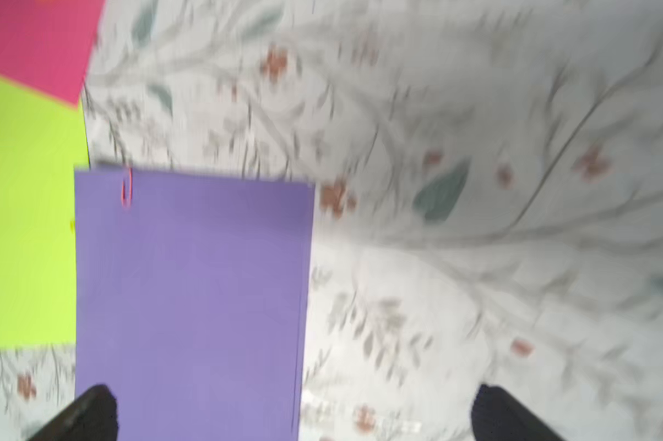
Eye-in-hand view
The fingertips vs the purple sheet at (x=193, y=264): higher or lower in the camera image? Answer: lower
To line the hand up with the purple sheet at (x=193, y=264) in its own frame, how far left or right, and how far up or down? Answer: left: 6.4 centimetres and down: 4.0 centimetres
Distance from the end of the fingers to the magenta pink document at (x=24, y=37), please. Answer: approximately 29.1 centimetres
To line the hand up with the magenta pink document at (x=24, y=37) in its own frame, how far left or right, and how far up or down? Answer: left: 19.1 centimetres and up: 6.7 centimetres
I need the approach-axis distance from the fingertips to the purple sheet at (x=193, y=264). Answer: approximately 11.3 centimetres
